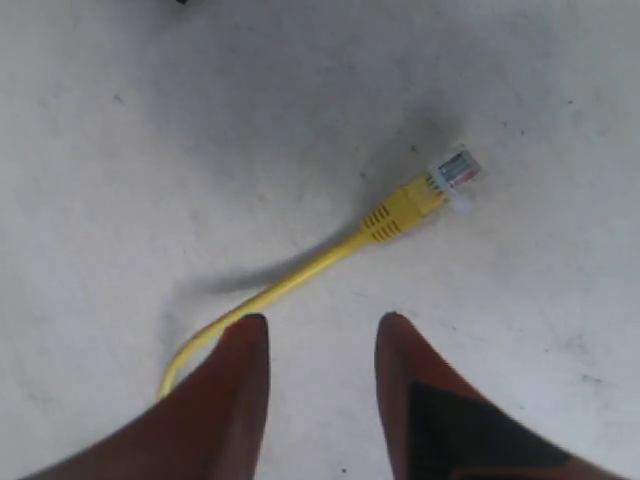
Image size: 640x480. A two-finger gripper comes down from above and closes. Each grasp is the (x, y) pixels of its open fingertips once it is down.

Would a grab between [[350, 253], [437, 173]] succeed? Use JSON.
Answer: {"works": false, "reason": "finger_hits_object"}

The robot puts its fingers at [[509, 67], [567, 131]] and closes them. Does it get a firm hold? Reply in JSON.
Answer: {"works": false, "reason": "misses"}

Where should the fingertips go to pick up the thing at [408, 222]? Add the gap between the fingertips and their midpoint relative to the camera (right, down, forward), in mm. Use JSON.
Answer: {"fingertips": [[380, 159], [446, 247]], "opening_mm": 35, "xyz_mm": [30, -5, 155]}

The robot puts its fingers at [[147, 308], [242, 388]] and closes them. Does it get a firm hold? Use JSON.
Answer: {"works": true}

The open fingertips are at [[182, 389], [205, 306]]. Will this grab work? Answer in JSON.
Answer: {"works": false, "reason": "slips"}

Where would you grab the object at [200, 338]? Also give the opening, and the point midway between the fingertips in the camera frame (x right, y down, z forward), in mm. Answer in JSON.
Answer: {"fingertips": [[172, 316], [222, 370]], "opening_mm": 27, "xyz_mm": [-44, 45, 179]}

